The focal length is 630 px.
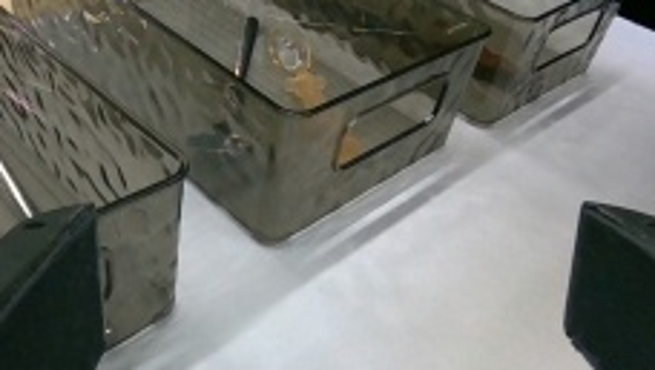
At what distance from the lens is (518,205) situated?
351 millimetres

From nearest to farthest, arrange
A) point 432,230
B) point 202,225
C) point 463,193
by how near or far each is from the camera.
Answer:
1. point 202,225
2. point 432,230
3. point 463,193

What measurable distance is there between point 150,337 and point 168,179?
0.252 ft

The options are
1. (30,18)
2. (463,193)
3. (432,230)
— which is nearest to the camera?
(432,230)

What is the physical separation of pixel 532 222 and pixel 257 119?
0.558 ft

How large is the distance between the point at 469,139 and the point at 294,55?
13.2cm

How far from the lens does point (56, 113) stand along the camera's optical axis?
0.885 feet

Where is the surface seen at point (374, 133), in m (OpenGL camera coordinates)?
(0.027, 0.031, -0.375)

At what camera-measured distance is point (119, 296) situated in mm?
218

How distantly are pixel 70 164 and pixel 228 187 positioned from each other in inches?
2.89

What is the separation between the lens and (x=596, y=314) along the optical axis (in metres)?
0.092

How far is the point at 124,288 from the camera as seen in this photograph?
0.217m

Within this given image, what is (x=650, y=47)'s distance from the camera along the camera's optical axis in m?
0.552

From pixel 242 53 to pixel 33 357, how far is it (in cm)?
36.6

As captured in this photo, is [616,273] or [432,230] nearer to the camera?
[616,273]

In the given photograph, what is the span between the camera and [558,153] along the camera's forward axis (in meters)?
0.399

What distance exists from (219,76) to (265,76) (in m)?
0.145

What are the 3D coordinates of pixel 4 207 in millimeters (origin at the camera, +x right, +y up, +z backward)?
(-149, -11, -277)

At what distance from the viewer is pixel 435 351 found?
26.4 centimetres

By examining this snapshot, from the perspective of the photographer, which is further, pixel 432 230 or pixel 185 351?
pixel 432 230

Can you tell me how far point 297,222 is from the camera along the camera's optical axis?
29.5 centimetres

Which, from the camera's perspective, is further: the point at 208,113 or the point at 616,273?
the point at 208,113

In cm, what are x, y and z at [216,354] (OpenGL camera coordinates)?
(-4.4, -6.7, -24.3)
